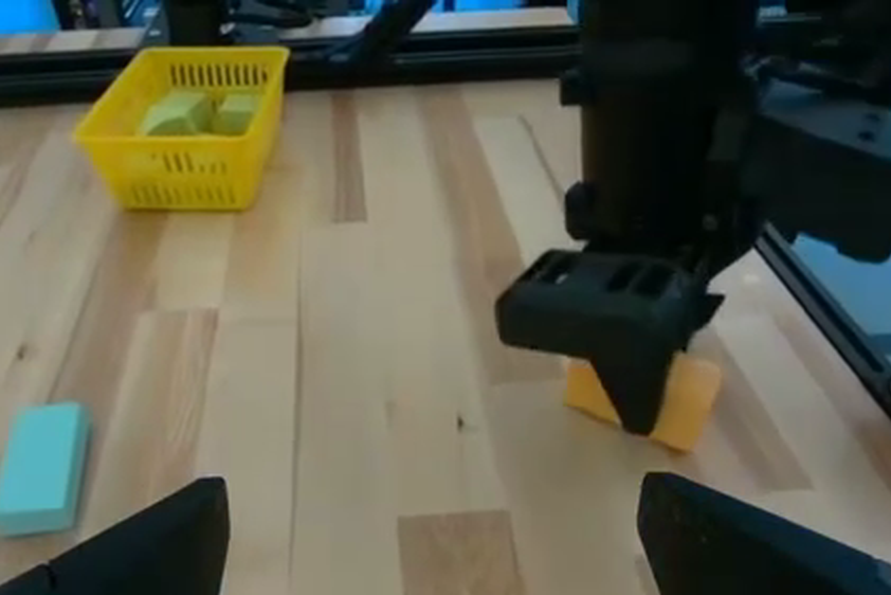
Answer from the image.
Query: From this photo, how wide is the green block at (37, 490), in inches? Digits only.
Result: 1.3
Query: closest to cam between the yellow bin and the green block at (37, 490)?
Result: green block
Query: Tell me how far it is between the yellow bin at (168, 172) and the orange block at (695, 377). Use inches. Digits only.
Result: 13.0
